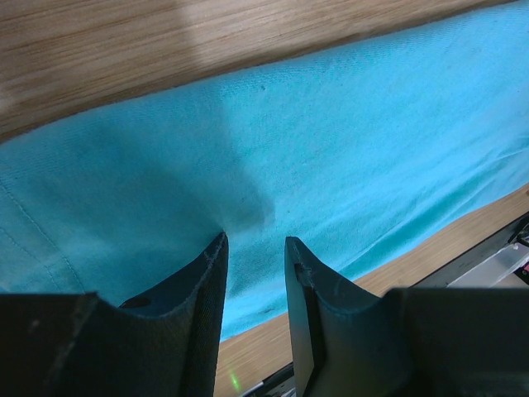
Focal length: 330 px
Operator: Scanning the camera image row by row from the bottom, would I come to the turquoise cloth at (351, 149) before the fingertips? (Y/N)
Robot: N.
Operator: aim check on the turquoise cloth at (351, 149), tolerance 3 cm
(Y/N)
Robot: N.
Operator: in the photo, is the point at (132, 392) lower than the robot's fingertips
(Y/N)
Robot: Y.
